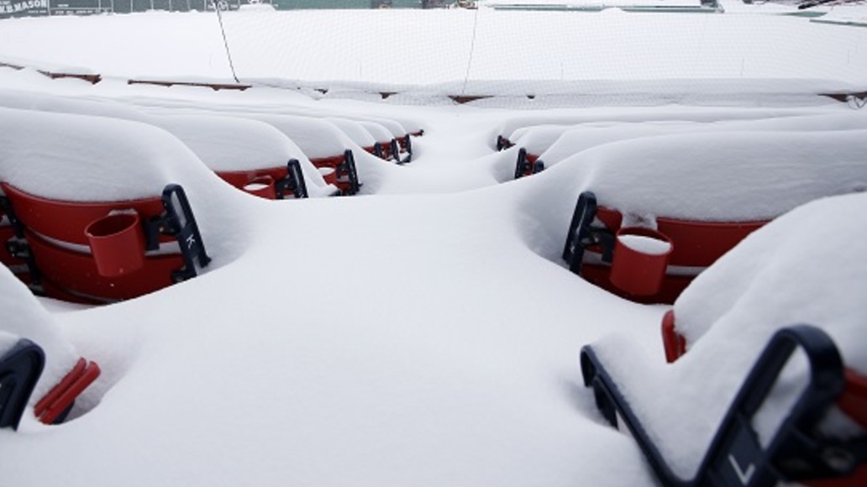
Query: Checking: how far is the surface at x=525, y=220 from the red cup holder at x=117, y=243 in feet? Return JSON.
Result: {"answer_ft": 2.7}
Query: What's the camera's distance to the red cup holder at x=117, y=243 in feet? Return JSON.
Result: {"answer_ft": 4.1}
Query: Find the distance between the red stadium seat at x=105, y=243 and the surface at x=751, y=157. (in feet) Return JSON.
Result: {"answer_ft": 4.3}
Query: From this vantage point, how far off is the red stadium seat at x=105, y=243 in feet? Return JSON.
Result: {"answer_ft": 4.1}
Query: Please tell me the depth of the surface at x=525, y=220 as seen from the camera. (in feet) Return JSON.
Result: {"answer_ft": 4.4}
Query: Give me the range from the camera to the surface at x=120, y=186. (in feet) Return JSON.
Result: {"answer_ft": 4.2}
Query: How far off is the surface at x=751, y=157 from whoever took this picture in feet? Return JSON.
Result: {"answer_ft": 4.2}
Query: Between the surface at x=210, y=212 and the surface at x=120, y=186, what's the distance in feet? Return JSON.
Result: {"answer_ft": 0.6}
